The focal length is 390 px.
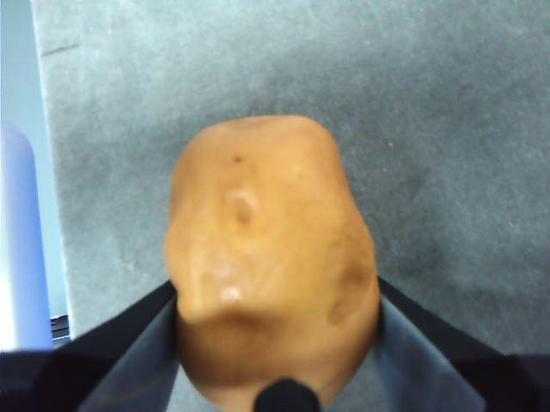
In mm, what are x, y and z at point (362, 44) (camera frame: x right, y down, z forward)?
(34, -68, 163)

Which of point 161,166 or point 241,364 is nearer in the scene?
point 241,364

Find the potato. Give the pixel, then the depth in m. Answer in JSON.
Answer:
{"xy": [271, 265], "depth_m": 0.086}

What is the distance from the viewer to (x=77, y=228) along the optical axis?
0.166m

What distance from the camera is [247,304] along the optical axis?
8.4 centimetres

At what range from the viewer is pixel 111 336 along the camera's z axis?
0.248 ft

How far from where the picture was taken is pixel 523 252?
0.139m

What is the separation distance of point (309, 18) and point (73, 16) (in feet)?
0.375

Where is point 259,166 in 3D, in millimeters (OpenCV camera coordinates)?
(-5, -10, 95)

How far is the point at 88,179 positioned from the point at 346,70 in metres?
0.121

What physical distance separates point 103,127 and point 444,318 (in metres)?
0.161

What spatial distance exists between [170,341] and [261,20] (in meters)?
0.139

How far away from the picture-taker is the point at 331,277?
89mm

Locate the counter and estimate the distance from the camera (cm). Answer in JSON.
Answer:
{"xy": [430, 129], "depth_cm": 15.3}

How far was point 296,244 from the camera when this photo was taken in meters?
0.088

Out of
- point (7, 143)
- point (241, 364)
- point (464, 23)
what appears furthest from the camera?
point (7, 143)

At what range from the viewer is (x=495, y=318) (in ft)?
0.449

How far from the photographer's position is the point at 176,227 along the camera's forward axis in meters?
0.100

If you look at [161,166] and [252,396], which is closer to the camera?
[252,396]
